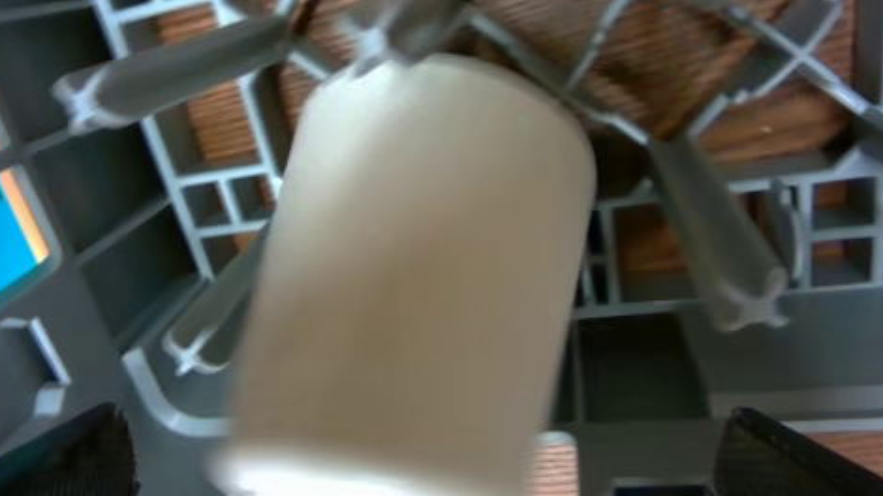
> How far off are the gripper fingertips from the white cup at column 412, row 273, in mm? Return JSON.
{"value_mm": 28}
